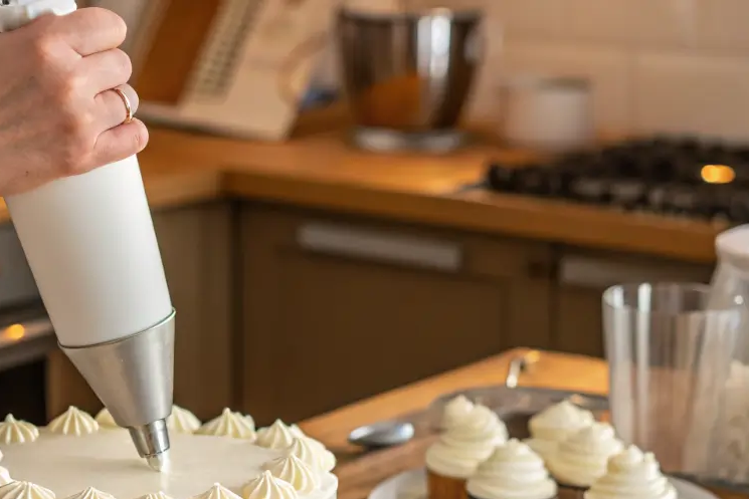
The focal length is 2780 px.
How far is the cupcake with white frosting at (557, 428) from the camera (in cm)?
184.6
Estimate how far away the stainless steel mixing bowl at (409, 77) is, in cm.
325.1
